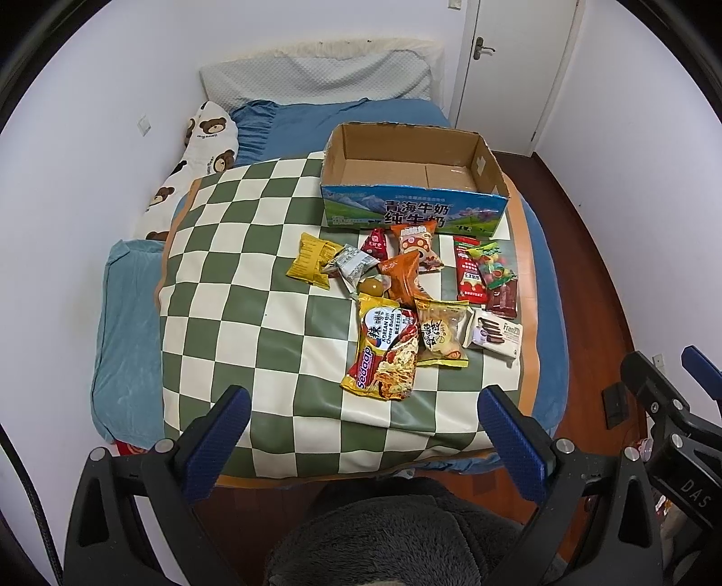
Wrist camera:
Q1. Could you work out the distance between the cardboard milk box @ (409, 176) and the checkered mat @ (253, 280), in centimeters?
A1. About 37.2 centimeters apart.

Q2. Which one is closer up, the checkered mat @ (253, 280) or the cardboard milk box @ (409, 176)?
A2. That would be the checkered mat.

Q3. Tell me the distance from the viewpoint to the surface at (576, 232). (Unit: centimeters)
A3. It's about 145.6 centimeters away.

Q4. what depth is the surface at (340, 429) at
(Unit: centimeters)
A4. Maybe 38.3 centimeters.

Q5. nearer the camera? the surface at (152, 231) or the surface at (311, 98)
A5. The surface at (152, 231).

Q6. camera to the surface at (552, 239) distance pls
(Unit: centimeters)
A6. I'd estimate 140.7 centimeters.

